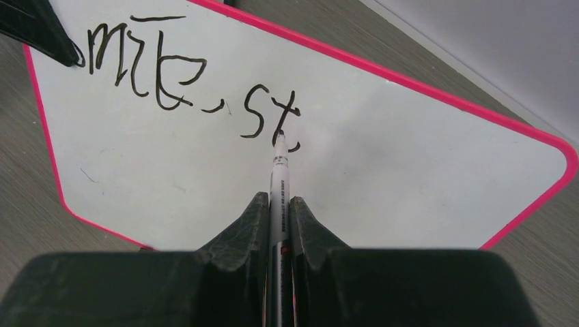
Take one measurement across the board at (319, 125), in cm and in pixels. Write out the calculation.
Physical size: about 40.5 cm
Endpoints: (43, 125), (524, 125)
Size in pixels = 524 - 43 = 481 px
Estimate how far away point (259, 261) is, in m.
0.085
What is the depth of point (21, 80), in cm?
43.7
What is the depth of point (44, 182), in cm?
40.8
